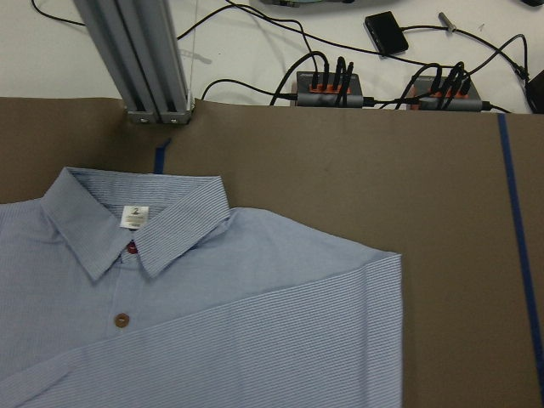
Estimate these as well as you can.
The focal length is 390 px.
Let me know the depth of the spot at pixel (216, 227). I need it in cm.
Approximately 40.8cm.
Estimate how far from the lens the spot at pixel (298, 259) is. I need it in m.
0.407m or so.
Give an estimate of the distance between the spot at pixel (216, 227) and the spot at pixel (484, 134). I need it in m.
roughly 0.333m
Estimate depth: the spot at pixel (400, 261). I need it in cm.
41.4cm, roughly.
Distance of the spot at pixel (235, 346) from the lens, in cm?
That's 37.8cm.
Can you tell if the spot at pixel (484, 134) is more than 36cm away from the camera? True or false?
True.
